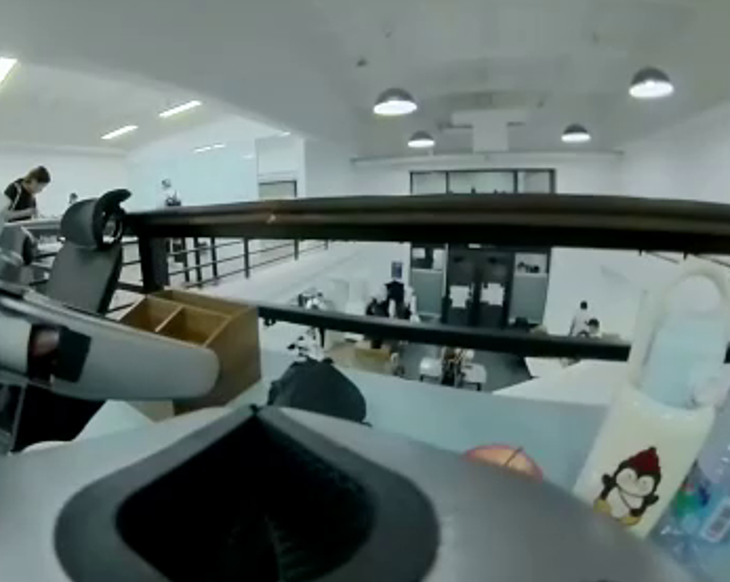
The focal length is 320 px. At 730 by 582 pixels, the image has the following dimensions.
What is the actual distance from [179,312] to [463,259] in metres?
7.692

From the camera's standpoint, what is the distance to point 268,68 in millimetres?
3151

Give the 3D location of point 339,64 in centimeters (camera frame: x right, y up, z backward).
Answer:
(-17.3, 319.7, -388.9)

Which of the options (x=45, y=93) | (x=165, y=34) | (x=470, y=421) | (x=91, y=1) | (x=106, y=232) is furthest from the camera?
(x=45, y=93)

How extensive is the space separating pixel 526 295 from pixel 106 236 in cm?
842.6

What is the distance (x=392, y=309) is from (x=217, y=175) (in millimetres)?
5269

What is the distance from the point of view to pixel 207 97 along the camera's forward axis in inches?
99.61

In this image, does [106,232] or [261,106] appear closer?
[106,232]

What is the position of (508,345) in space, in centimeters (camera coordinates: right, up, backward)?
(24.4, -9.3, -55.5)

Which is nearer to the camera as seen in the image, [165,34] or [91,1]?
[91,1]

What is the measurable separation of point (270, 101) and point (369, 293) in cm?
571.8

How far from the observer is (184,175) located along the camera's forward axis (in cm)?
496.7

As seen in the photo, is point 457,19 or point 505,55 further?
point 505,55

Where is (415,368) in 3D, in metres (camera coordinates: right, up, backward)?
(1.037, -1.554, -6.622)

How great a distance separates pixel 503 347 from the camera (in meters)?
0.558

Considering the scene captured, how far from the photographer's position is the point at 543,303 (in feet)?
25.191

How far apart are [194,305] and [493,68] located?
19.240 feet

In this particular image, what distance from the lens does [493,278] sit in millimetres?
7642

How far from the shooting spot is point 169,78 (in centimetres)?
203.1

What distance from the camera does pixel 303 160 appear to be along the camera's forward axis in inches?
195.79

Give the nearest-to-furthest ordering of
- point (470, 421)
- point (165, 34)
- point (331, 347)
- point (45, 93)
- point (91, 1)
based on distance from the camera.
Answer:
1. point (470, 421)
2. point (91, 1)
3. point (165, 34)
4. point (45, 93)
5. point (331, 347)

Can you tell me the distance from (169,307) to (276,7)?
3789 mm

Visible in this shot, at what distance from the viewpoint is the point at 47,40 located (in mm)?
1000
